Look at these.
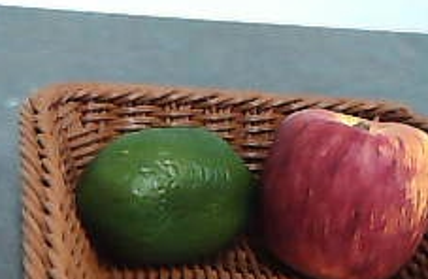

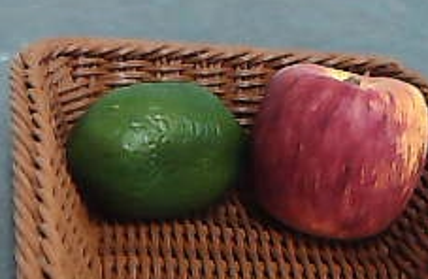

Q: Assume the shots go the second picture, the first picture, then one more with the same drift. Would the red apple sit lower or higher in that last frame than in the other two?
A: lower
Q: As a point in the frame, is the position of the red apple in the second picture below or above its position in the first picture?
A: above
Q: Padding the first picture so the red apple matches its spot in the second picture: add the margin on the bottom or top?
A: bottom
